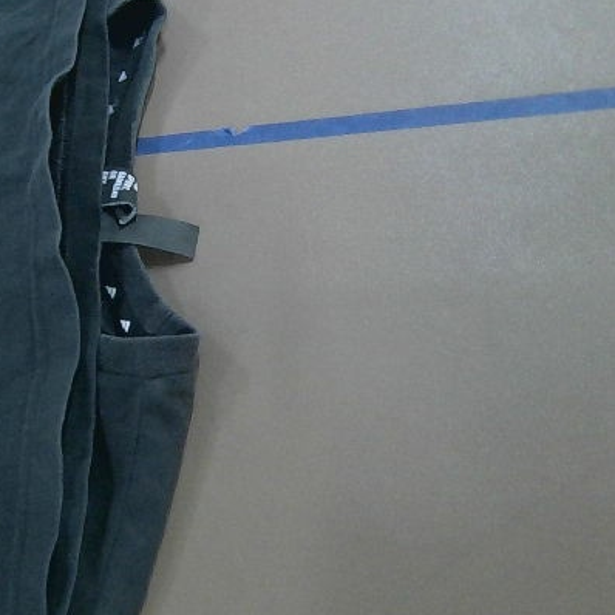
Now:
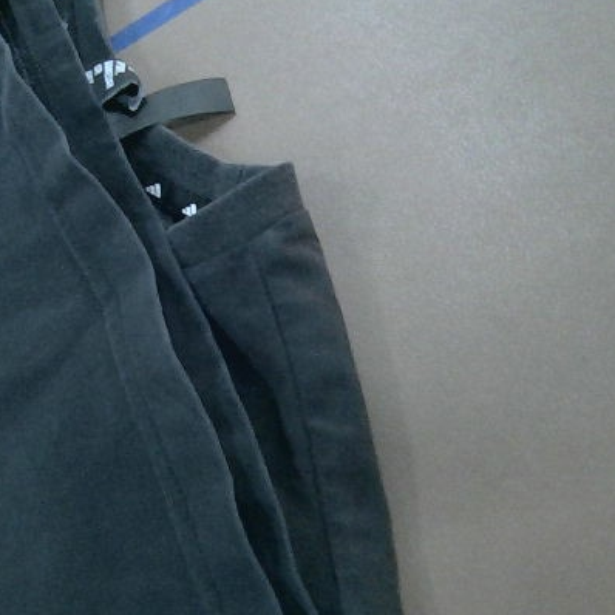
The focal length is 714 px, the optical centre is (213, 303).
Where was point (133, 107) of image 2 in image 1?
[122, 221]
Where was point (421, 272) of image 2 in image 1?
[244, 454]
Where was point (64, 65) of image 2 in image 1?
[91, 155]
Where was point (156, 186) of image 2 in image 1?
[113, 289]
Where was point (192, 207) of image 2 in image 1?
[127, 323]
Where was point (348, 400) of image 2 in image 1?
[153, 520]
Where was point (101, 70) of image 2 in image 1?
[114, 177]
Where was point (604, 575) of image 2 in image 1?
out of view
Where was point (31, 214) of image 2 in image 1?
[19, 267]
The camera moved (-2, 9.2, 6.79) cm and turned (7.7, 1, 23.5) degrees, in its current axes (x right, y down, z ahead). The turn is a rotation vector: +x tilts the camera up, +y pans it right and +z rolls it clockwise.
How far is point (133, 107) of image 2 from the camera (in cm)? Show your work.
Same point in image 1: (122, 221)
Lens distortion: small
Corrected for the turn = (122, 221) rotated by (-7.7, -1, -23.5) degrees = (104, 360)
Disparity in y = 360 - 107 = 253 px
Pixels from centre = 360 - 303 = 57 px
Depth = (focal length · move down - pixels from centre · move ahead) / disparity = (714 · 9.2 - 57 · 6.79) / 253 = (6568.8 - 387.03) / 253 = 6181.77 / 253 = 24.4 cm
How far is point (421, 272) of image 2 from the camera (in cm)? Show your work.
Same point in image 1: (244, 454)
Lens distortion: small
Corrected for the turn = (244, 454) rotated by (-7.7, -1, -23.5) degrees = (312, 531)
Disparity in y = 531 - 272 = 259 px
Pixels from centre = 531 - 303 = 228 px
Depth = (focal length · move down - pixels from centre · move ahead) / disparity = (714 · 9.2 - 228 · 6.79) / 259 = (6568.8 - 1548.12) / 259 = 5020.68 / 259 = 19.4 cm
